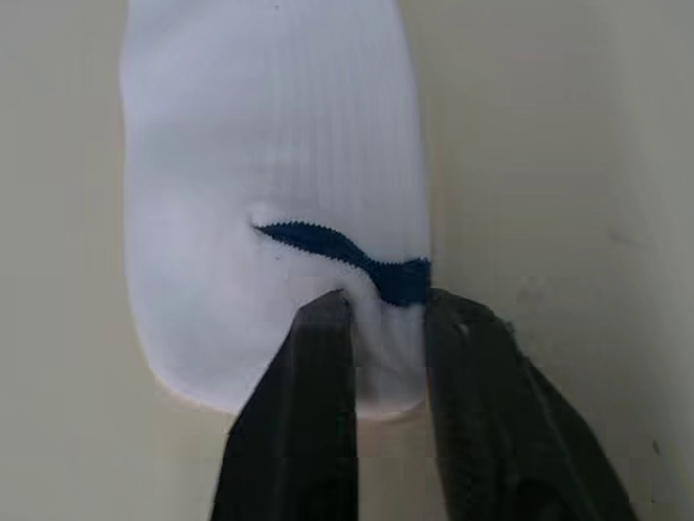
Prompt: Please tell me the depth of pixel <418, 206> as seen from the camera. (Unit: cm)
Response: approx. 10.7 cm

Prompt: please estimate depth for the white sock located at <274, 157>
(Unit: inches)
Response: approx. 4.5 in

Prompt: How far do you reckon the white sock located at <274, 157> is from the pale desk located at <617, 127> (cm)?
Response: approx. 6.9 cm

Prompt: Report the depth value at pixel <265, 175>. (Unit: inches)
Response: approx. 4.4 in

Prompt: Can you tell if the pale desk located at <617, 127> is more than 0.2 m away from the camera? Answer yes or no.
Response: no

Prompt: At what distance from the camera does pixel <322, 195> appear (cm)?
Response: approx. 10.7 cm

